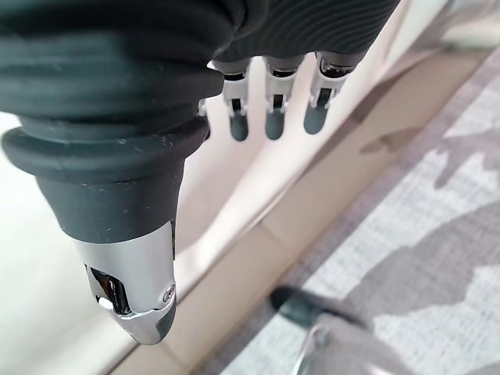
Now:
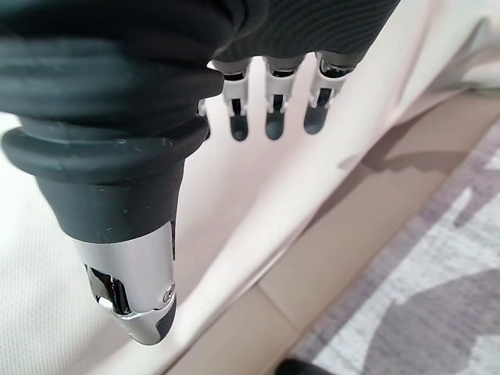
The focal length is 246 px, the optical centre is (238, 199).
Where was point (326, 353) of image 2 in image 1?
[313, 279]
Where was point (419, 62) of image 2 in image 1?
[405, 23]
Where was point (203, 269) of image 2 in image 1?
[220, 208]
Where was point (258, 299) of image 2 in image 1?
[261, 233]
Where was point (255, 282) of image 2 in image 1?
[258, 221]
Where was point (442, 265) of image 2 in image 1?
[412, 206]
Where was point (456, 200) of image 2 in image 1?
[429, 152]
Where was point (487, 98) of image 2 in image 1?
[461, 57]
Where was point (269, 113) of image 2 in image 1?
on the gripper
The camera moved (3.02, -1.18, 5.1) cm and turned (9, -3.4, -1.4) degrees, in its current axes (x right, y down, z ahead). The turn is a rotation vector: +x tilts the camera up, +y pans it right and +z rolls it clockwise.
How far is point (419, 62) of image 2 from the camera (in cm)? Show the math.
In image 1: (405, 23)
Lens distortion: small
Without the rotation = (405, 23) rotated by (-9, 3.4, 1.4) degrees = (414, 74)
Disparity in y = 74 - 62 = 12 px
Pixels from centre = 74 - 199 = -125 px
Depth = (focal length * move down - pixels from centre * move ahead) / disparity = (246 * (-1.18) - (-125) * 5.1) / 12 = (-290.28 - (-637.5)) / 12 = 347.22 / 12 = 28.9 cm
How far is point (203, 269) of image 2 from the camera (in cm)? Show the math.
In image 1: (220, 208)
Lens distortion: small
Without the rotation = (220, 208) rotated by (-9, 3.4, 1.4) degrees = (234, 247)
Disparity in x = 234 - 203 = 31 px
Pixels from centre = 234 - 238 = -4 px
Depth = (focal length * move right - pixels from centre * move ahead) / disparity = (246 * 3.02 - (-4) * 5.1) / 31 = (742.92 - (-20.4)) / 31 = 763.32 / 31 = 24.6 cm
